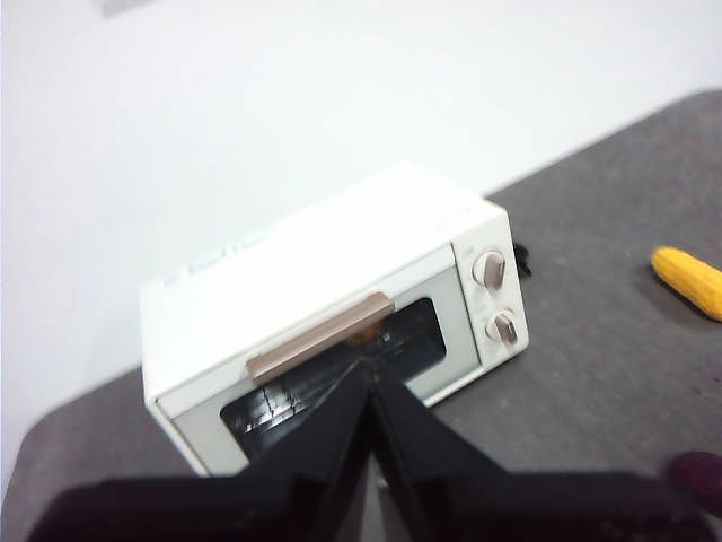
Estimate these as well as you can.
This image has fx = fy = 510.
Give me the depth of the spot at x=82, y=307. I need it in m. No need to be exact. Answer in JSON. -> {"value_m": 0.78}
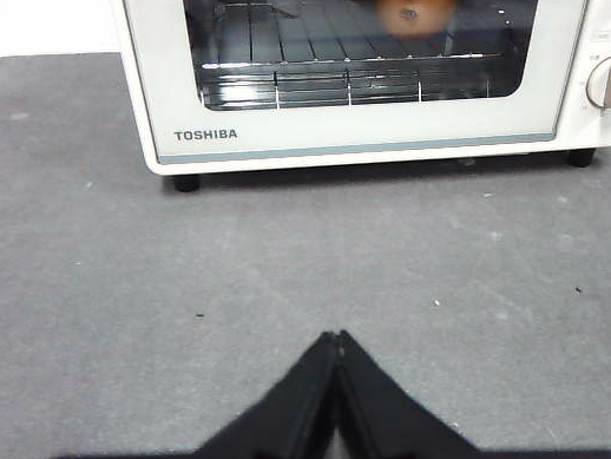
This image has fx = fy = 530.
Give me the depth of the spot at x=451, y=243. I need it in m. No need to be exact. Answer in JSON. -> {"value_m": 0.35}
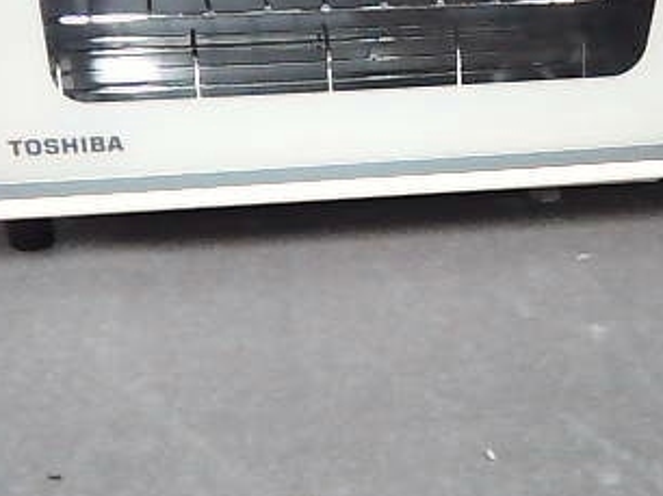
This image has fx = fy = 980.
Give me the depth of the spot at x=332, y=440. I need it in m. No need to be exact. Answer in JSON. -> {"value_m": 0.31}
